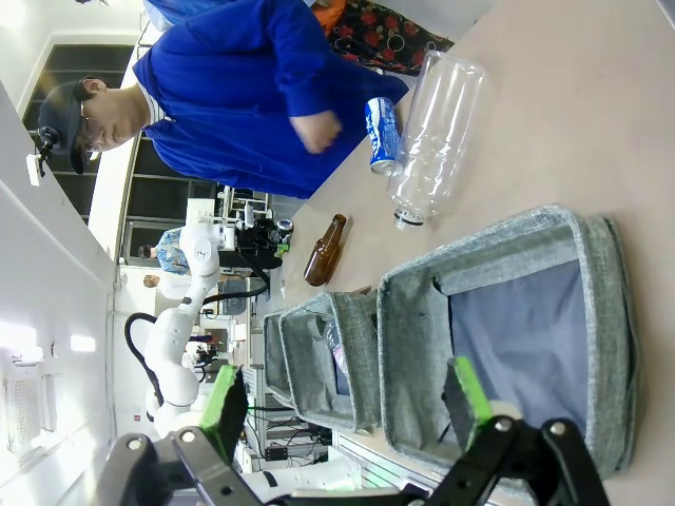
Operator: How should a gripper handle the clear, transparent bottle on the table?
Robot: It should grasp the bottle gently around its body, using light force to avoid crushing it.
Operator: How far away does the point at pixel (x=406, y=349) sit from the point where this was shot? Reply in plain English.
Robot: It's roughly 471 millimetres from the lens.
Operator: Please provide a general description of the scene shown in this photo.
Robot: The photo, which appears rotated sideways, shows a light-coloured table in a brightly lit room, with a bottle, a can and other items placed near grey fabric bins. A person in a blue top and a dark cap stands beside the table. A white robot arm and other people are visible in the background.
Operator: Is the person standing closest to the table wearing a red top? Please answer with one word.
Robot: No
